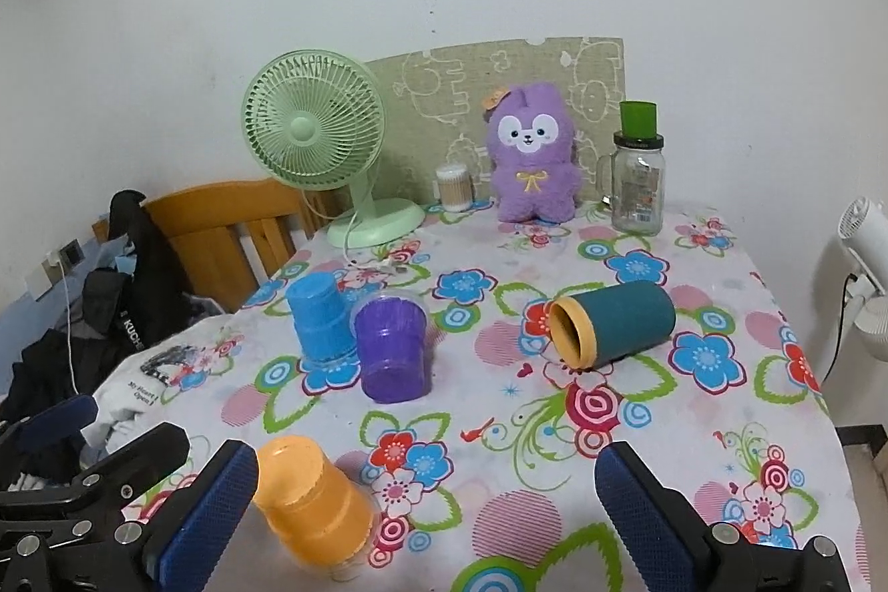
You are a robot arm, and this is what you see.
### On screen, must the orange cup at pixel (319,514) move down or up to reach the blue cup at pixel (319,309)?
up

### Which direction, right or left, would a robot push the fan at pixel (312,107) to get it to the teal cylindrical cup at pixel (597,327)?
right

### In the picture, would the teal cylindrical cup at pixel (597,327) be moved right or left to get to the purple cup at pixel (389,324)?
left

